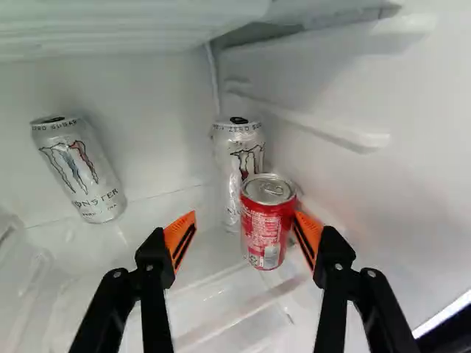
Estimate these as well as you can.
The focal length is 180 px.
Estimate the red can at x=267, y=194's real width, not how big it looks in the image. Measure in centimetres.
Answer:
4.9 centimeters, roughly.
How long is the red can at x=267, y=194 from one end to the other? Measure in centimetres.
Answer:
I make the red can at x=267, y=194 about 10.7 centimeters.
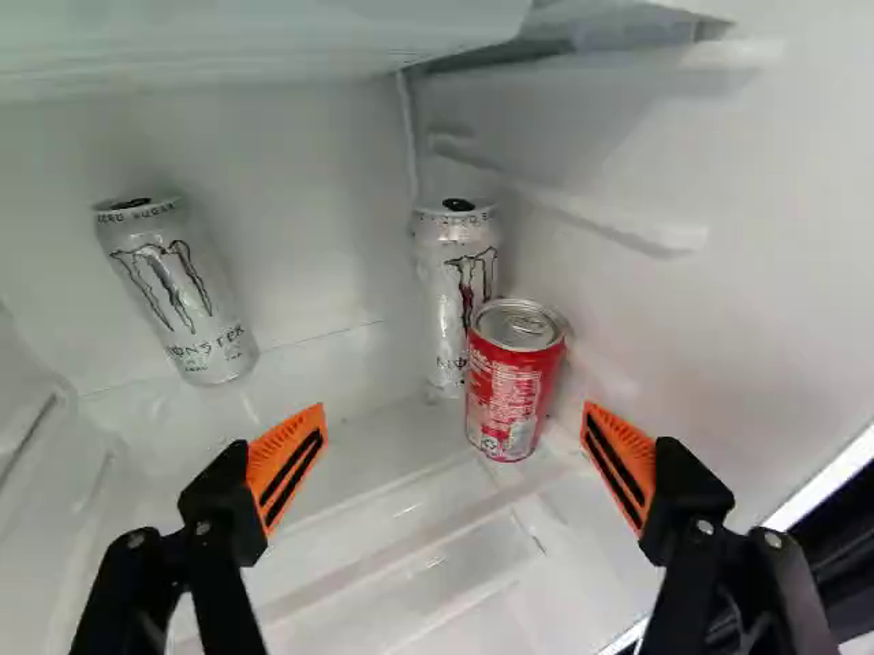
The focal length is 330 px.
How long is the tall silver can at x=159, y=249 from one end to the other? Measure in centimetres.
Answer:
I make the tall silver can at x=159, y=249 about 15.3 centimeters.
